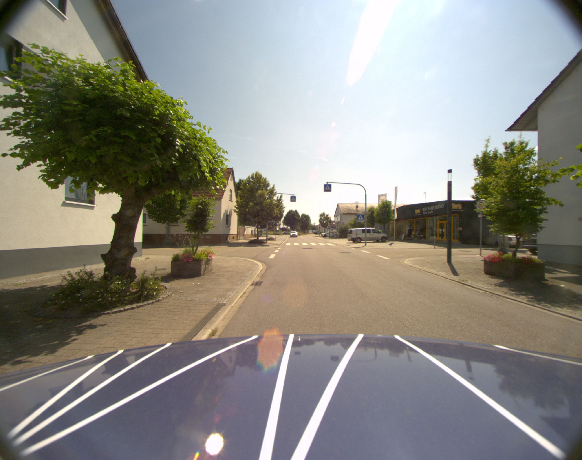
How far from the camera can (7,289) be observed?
5106 millimetres

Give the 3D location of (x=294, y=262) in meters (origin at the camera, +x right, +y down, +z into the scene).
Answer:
(0.13, 1.54, 10.44)

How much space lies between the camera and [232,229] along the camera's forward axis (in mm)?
23593

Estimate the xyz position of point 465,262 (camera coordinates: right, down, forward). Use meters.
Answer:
(8.99, 1.57, 10.63)

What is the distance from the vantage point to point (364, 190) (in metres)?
20.9

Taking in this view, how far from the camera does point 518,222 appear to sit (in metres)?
6.67

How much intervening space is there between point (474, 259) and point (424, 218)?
16.5 m

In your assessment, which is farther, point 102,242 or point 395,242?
point 395,242

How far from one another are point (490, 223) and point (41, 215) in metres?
14.2

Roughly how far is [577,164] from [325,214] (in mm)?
59131

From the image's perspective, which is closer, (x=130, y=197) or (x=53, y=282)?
(x=130, y=197)

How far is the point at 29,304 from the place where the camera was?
4.28m

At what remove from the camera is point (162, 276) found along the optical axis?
23.7 ft

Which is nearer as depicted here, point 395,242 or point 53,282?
point 53,282

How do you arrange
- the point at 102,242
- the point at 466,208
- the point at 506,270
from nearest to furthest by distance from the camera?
the point at 506,270
the point at 102,242
the point at 466,208

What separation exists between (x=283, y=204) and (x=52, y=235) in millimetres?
19442

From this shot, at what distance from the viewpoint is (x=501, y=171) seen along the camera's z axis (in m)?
6.89

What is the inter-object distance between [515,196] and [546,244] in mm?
4584

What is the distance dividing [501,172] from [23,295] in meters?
14.0

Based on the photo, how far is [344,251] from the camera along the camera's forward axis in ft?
57.4

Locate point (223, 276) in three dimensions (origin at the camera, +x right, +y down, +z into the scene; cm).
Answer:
(-248, 159, 742)

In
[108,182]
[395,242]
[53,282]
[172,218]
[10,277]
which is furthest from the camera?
[395,242]

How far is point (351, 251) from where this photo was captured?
17.6 metres
